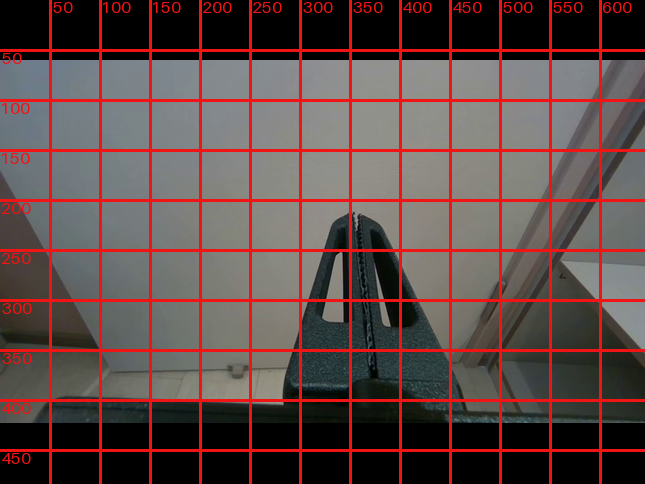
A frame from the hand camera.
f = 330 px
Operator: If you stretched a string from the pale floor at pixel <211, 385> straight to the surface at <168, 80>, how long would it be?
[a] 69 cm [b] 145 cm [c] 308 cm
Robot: a
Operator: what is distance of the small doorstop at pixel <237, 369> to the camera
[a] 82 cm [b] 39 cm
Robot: a
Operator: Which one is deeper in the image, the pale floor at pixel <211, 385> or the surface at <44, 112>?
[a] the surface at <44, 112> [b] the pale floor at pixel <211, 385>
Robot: b
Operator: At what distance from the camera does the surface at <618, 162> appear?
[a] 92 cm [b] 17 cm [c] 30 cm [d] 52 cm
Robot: d
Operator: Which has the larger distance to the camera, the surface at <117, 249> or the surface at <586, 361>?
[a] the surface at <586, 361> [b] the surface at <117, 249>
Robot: a
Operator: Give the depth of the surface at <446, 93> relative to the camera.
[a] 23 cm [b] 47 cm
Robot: b
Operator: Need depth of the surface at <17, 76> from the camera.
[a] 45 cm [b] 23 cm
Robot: a
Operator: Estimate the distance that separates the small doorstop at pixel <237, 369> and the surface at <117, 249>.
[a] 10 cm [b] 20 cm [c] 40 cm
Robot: c
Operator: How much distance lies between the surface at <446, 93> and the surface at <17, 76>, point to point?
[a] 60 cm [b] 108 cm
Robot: a
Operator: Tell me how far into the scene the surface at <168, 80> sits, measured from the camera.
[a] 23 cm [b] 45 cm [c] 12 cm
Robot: b
